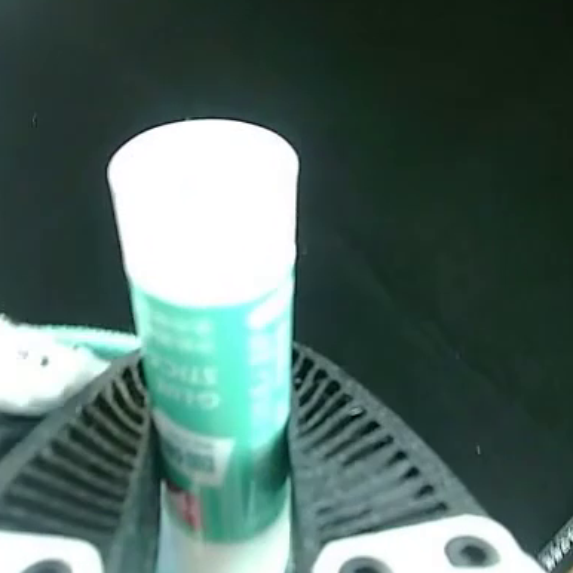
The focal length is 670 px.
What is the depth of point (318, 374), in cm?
11.6
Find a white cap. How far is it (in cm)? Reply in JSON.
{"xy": [169, 169], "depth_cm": 8.9}
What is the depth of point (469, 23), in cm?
41.3
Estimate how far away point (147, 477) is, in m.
0.10
